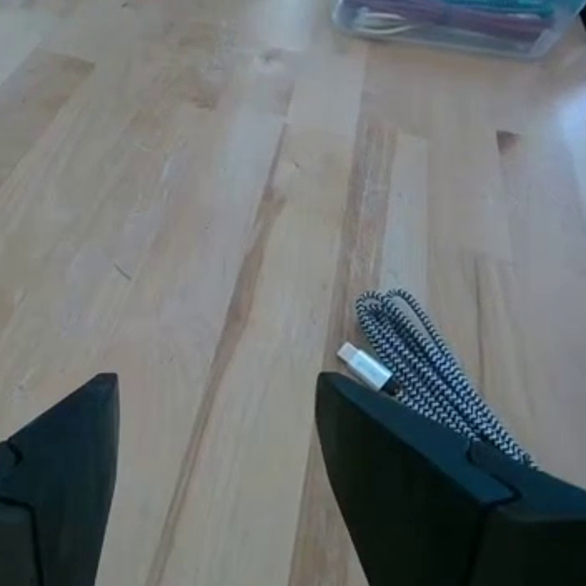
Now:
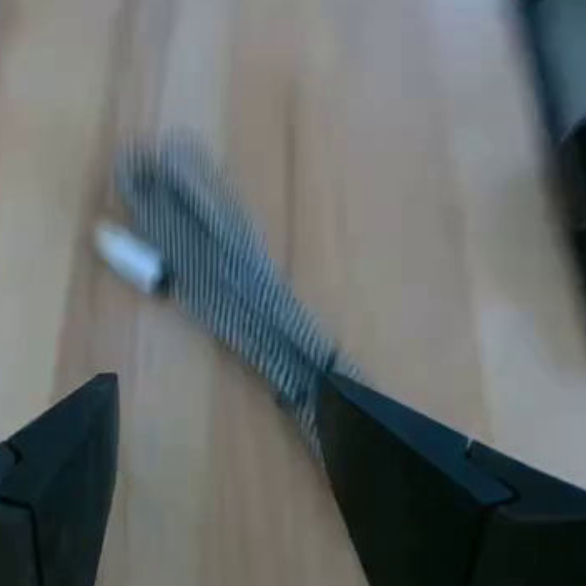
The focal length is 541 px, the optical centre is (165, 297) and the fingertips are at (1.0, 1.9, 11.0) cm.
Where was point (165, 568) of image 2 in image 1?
out of view
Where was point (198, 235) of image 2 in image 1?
[414, 354]
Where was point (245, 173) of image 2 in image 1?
[447, 319]
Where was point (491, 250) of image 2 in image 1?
out of view
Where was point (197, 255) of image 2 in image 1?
[416, 370]
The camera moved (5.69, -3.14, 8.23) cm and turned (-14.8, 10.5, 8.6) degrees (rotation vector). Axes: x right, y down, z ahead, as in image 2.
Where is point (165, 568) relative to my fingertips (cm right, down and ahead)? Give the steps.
In image 1: out of view, so can't triangulate
Depth by eye ~ 15.8 cm
Right of the camera = (x - centre x) * depth / focal length = (165 - 165) * 15.8 / 541 = 0.0 cm
Down from the camera = (y - centre y) * depth / focal length = (568 - 297) * 15.8 / 541 = 7.9 cm
Offset = (right, down, depth) - fingertips = (0.0, 7.9, 15.8) - (1.0, 1.9, 11.0) = (-1.0, 6.0, 4.8) cm
Would the fingertips close on that exact spot? no
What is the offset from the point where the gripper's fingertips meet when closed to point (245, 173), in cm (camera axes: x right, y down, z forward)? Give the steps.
In image 1: (447, 319)
Lens distortion: small
Without the rotation = (447, 319) rotated by (14.8, -10.5, -8.6) degrees = (327, 147)
Disparity in x = 327 - 245 = 82 px
Pixels from centre = 327 - 165 = 162 px
Depth = (focal length * move right - pixels from centre * move ahead) / disparity = (541 * 5.69 - 162 * 8.23) / 82 = (3078.29 - 1333.26) / 82 = 1745.03 / 82 = 21.3 cm
Right of the camera = (x - centre x) * depth / focal length = (245 - 165) * 21.3 / 541 = 3.1 cm
Down from the camera = (y - centre y) * depth / focal length = (173 - 297) * 21.3 / 541 = -4.9 cm
Offset = (right, down, depth) - fingertips = (3.1, -4.9, 21.3) - (1.0, 1.9, 11.0) = (2.1, -6.8, 10.3) cm
Would the fingertips close on that exact spot? no
